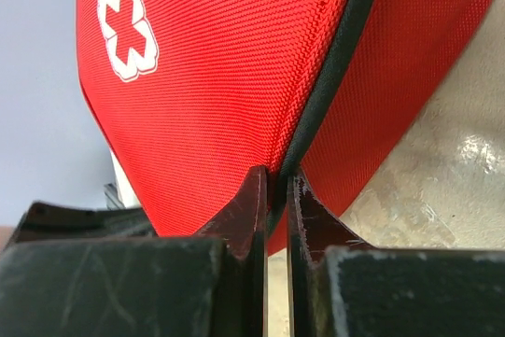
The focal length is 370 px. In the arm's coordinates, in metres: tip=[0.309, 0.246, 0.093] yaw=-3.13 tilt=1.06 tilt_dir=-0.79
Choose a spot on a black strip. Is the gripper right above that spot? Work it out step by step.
Black strip: at (359, 13)
Going straight down, the gripper lands at: (361, 153)
Error right in the picture ≈ 0.048 m
Error up in the picture ≈ 0.058 m
Picture right, in the arm's axes = (cos(yaw), sin(yaw)) = (cos(-3.13), sin(-3.13)) = (-1.000, -0.012)
Picture up, in the arm's axes = (-sin(yaw), cos(yaw)) = (0.012, -1.000)
Move = error right * picture right + error up * picture up = 0.048 * (-1.000, -0.012) + 0.058 * (0.012, -1.000) = (-0.047, -0.059) m
New position = tip + move = (0.309, 0.246) + (-0.047, -0.059) = (0.262, 0.187) m
Length of the move = sqrt((-0.047)^2 + (-0.059)^2) = 0.075 m
Lined up (within 0.02 m)? 0.075 >= 0.02, so no
